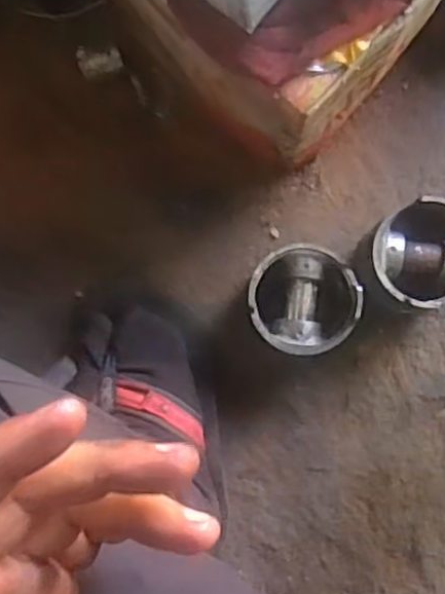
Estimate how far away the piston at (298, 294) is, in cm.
62.7
